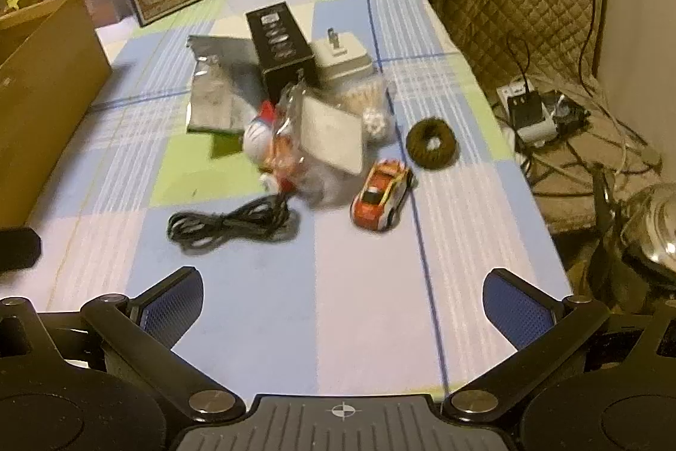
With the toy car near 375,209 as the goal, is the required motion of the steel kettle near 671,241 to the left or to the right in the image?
left
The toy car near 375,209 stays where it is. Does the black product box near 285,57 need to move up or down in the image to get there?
down
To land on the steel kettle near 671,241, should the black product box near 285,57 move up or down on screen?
down
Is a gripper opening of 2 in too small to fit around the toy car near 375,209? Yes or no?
No.
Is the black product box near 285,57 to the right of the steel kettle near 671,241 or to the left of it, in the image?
left
